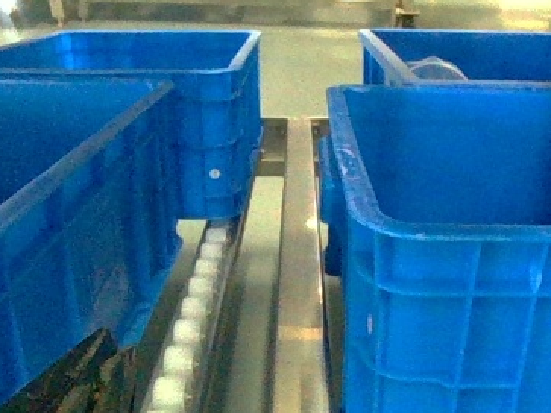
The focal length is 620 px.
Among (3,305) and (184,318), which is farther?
(184,318)

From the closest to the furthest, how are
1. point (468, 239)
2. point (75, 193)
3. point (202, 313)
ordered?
point (468, 239) < point (75, 193) < point (202, 313)

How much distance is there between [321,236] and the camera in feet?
2.073

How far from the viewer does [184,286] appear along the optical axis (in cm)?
57.4

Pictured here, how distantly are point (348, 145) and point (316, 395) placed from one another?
0.591 ft

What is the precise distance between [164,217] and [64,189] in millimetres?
232

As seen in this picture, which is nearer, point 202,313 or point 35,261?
point 35,261

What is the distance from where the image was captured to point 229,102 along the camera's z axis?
24.81 inches

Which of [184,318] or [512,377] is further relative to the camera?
[184,318]

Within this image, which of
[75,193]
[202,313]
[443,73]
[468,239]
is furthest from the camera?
[443,73]

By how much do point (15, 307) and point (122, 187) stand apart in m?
0.168

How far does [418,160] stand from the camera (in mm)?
563

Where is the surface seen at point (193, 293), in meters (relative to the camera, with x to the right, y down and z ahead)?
(-0.072, 0.078, 0.557)

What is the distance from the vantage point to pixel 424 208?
0.580 m

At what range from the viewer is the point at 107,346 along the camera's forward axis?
0.098 meters

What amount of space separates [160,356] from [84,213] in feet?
0.508

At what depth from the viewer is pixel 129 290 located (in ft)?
1.578

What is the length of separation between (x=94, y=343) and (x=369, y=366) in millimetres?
213

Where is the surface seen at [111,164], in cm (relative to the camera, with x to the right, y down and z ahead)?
(-10.8, -2.8, 42.1)

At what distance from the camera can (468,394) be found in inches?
10.99

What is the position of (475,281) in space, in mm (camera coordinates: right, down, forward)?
(85, 32, 255)

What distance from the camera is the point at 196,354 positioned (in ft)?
1.556

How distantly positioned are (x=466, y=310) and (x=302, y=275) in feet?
1.064
